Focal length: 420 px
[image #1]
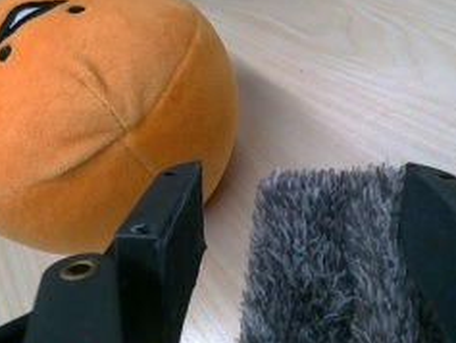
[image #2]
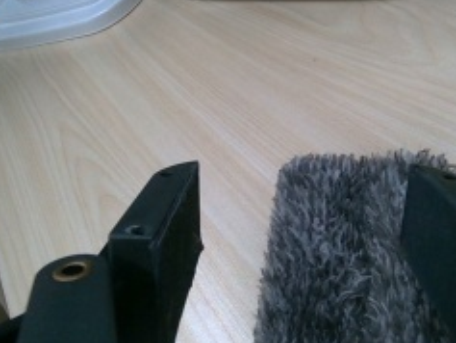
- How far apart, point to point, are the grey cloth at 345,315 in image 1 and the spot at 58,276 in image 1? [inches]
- roughly 2.4 inches
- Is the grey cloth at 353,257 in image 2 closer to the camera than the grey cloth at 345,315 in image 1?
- no
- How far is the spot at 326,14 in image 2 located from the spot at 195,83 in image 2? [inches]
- roughly 3.5 inches
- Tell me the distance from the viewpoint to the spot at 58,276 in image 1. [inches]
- roughly 2.6 inches
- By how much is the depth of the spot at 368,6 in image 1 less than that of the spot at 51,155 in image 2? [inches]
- 2.0 inches
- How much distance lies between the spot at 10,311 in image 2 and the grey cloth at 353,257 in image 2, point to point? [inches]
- roughly 7.1 inches
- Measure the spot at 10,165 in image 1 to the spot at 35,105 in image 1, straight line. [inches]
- roughly 0.8 inches
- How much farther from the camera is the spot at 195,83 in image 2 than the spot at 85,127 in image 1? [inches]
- 5.0 inches
